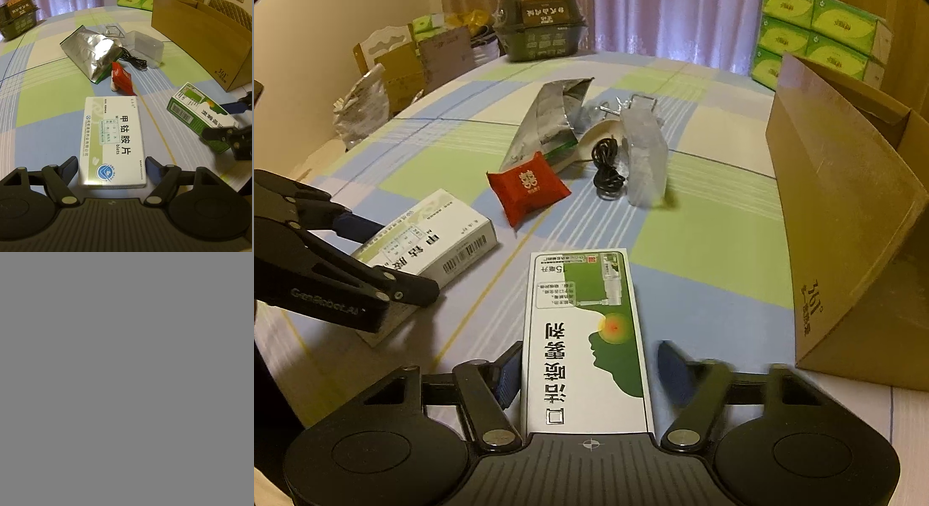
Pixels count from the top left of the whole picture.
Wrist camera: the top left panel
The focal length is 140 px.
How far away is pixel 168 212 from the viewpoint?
0.053 m

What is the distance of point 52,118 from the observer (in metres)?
0.205

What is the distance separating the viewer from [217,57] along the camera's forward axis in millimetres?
244

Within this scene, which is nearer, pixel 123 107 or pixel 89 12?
pixel 123 107

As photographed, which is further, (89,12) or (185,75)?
(89,12)

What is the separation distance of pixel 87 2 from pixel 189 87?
60.00 inches

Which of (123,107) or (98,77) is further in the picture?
(98,77)

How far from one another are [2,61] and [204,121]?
550 mm

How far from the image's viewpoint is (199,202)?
0.055 meters

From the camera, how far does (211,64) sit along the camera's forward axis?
0.272 metres

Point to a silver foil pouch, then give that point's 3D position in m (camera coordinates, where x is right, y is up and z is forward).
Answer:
(92, 52), at (-0.060, 0.135, 0.235)

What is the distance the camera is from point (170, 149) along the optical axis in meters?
0.192

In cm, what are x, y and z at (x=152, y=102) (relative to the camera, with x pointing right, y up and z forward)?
(4.3, 3.8, 23.2)

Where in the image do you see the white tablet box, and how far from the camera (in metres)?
[113,143], 0.154 metres

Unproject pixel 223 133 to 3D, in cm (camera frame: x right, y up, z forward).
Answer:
(12.1, -0.9, 14.9)

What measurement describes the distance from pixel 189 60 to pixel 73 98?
11.45 inches

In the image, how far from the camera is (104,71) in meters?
0.246

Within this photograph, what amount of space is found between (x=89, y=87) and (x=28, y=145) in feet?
0.468

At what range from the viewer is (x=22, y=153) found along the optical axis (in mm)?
170
